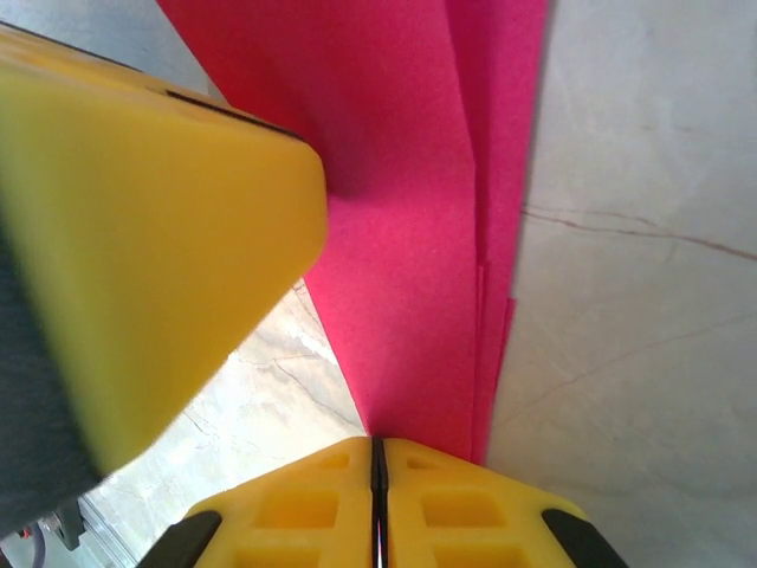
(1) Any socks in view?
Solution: no
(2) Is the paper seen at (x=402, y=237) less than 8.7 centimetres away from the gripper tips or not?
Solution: yes
